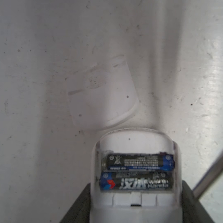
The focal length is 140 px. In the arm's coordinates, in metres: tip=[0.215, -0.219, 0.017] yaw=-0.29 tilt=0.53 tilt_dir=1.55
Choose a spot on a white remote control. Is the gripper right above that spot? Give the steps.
White remote control: pixel (136, 209)
Spot straight below the gripper: (127, 189)
Offset right in the image ~ 0.008 m
Offset up in the image ~ 0.001 m
Image right, in the arm's axes = (cos(yaw), sin(yaw)) = (cos(-0.29), sin(-0.29)) = (0.958, -0.286)
Image up, in the arm's axes = (-sin(yaw), cos(yaw)) = (0.286, 0.958)
Move = offset right * image right + offset up * image up = 0.008 * (0.958, -0.286) + 0.001 * (0.286, 0.958) = (0.008, -0.001) m
Target = tip + move = (0.215, -0.219) + (0.008, -0.001) = (0.223, -0.220) m
Distance to move = sqrt(0.008**2 + (-0.001)**2) = 0.008 m
Lined up (within 0.02 m)? 0.008 < 0.02, so yes
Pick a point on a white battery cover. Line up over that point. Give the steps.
White battery cover: pixel (102, 98)
Spot straight below the gripper: (127, 189)
Offset right in the image ~ -0.018 m
Offset up in the image ~ 0.058 m
Image right, in the arm's axes = (cos(yaw), sin(yaw)) = (cos(-0.29), sin(-0.29)) = (0.958, -0.286)
Image up, in the arm's axes = (-sin(yaw), cos(yaw)) = (0.286, 0.958)
Move = offset right * image right + offset up * image up = -0.018 * (0.958, -0.286) + 0.058 * (0.286, 0.958) = (-0.001, 0.061) m
Target = tip + move = (0.215, -0.219) + (-0.001, 0.061) = (0.214, -0.158) m
Distance to move = sqrt((-0.001)**2 + 0.061**2) = 0.061 m
Lined up already (within 0.02 m)? 0.061 >= 0.02, so no
